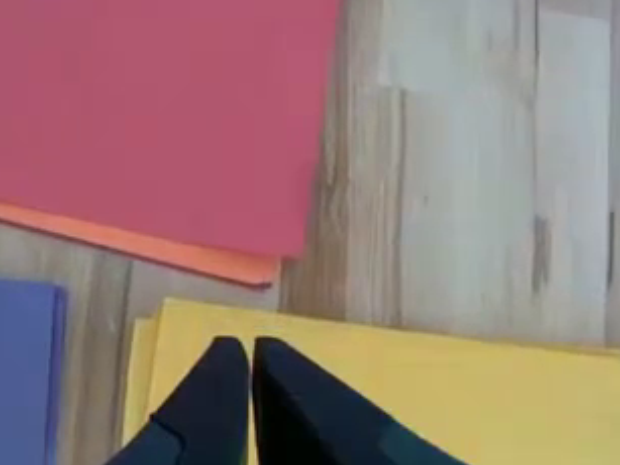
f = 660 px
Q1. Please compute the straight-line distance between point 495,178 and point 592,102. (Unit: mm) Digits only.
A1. 77

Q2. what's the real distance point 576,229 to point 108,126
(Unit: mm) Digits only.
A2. 251

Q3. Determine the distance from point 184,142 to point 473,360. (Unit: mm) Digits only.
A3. 177

